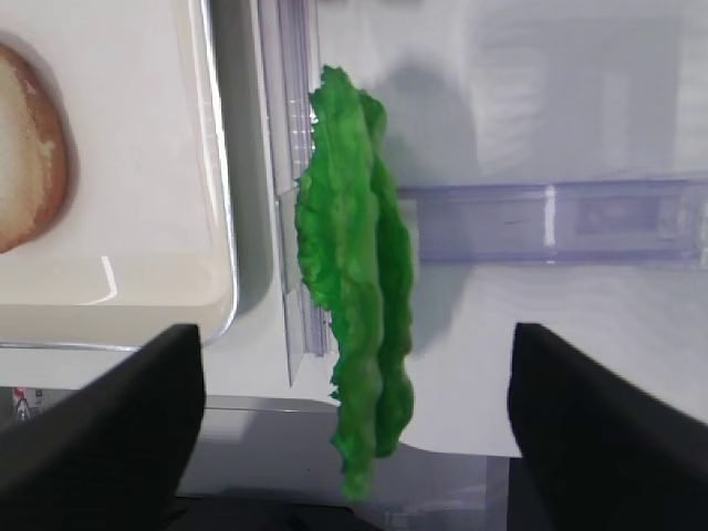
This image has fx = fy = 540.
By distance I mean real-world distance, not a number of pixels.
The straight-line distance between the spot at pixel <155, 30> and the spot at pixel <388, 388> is 17.1 cm.
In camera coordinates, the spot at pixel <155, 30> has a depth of 22.2 cm.
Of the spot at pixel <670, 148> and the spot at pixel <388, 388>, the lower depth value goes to the spot at pixel <388, 388>.
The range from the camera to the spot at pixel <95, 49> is 22.7 cm.
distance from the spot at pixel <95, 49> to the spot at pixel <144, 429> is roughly 19.1 cm
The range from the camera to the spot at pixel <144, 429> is 9.2 cm.
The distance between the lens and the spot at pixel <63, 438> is 7.3 cm.
